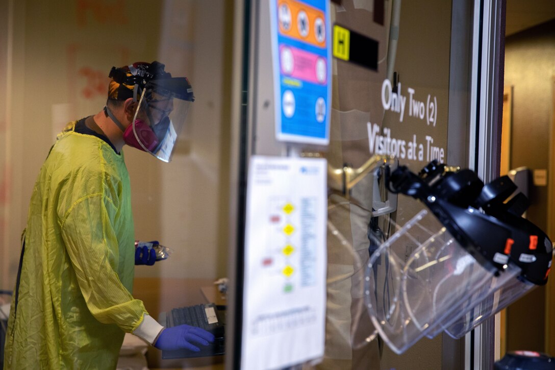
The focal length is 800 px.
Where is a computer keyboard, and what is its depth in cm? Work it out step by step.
Location: (199, 318)
Edge pixels: (171, 312), (223, 323)
Size in pixels = √((223 - 171)² + (323 - 312)²) = 53 px
Physical size ≈ 17.4 cm
Distance from the camera = focal length × physical size / size in pixels = 800 × 17.4 / 53 = 262.6 cm
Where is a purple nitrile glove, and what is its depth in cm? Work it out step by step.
Location: (183, 338)
Edge pixels: (156, 340), (213, 336)
Size in pixels = √((213 - 156)² + (340 - 336)²) = 57 px
Physical size ≈ 16.3 cm
Distance from the camera = focal length × physical size / size in pixels = 800 × 16.3 / 57 = 228.8 cm
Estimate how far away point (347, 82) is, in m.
1.848
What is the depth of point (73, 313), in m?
2.367
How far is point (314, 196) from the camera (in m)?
1.629
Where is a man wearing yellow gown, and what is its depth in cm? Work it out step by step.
Location: (93, 232)
Edge pixels: (57, 368), (137, 64)
Size in pixels = √((137 - 57)² + (368 - 64)²) = 314 px
Physical size ≈ 94.0 cm
Distance from the camera = focal length × physical size / size in pixels = 800 × 94.0 / 314 = 239.5 cm
